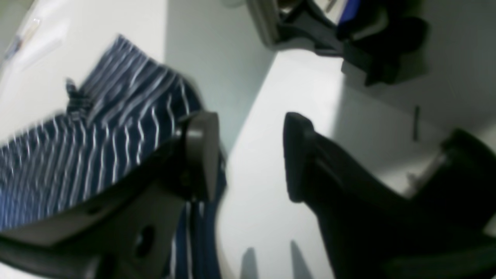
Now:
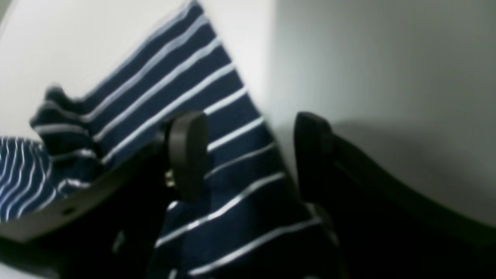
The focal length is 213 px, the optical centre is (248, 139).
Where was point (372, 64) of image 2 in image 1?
[200, 83]
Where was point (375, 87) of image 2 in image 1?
[201, 91]
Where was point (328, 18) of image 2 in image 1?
[184, 69]
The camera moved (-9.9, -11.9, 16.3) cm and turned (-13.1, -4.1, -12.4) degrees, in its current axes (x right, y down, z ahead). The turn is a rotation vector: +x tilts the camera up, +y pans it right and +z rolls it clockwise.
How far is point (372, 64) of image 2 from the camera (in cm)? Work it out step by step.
Same point in image 1: (200, 83)
Lens distortion: small
Corrected for the turn = (200, 83) rotated by (13.1, 4.1, 12.4) degrees = (232, 19)
Parallax in x = 232 - 372 = -140 px
Pixels from centre = 232 - 248 = -16 px
Depth = (focal length * move right - pixels from centre * move ahead) / parallax = (213 * (-9.9) - (-16) * 16.3) / (-140) = (-2108.7 - (-260.8)) / (-140) = -1847.9 / (-140) = 13.2 cm
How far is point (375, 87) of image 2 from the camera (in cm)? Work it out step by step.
Same point in image 1: (201, 91)
Lens distortion: small
Corrected for the turn = (201, 91) rotated by (13.1, 4.1, 12.4) degrees = (231, 29)
Parallax in x = 231 - 375 = -144 px
Pixels from centre = 231 - 248 = -17 px
Depth = (focal length * move right - pixels from centre * move ahead) / parallax = (213 * (-9.9) - (-17) * 16.3) / (-144) = (-2108.7 - (-277.1)) / (-144) = -1831.6 / (-144) = 12.7 cm
